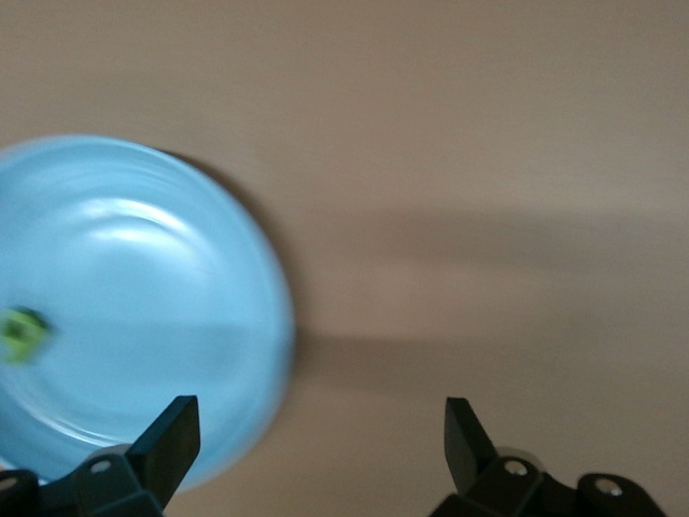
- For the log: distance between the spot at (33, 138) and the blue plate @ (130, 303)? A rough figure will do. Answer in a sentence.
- A string stretched from the spot at (33, 138) to the blue plate @ (130, 303) would measure 4 inches.
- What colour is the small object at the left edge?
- Bright green
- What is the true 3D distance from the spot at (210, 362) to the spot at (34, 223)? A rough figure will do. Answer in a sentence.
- In the real scene, the spot at (210, 362) and the spot at (34, 223) are separated by 5 inches, point to point.
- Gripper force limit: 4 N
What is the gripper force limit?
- The gripper force limit is 4 N.
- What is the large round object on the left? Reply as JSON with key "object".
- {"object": "plate"}
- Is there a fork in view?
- No, there is no fork in view.
